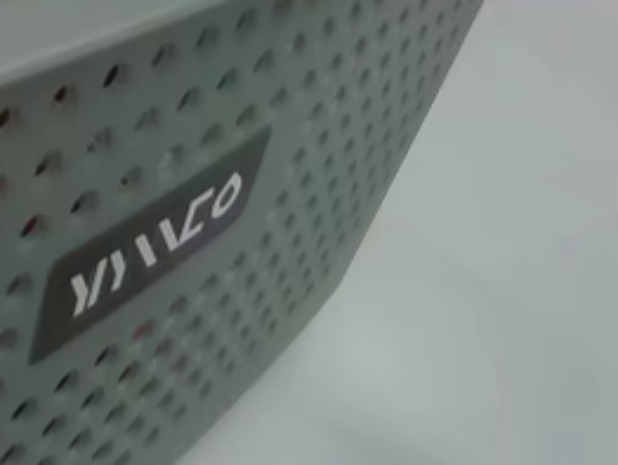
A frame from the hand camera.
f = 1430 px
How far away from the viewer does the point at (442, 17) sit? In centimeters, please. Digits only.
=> 30.6
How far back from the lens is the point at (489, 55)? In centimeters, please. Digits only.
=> 54.6
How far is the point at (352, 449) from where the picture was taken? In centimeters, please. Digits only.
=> 35.3
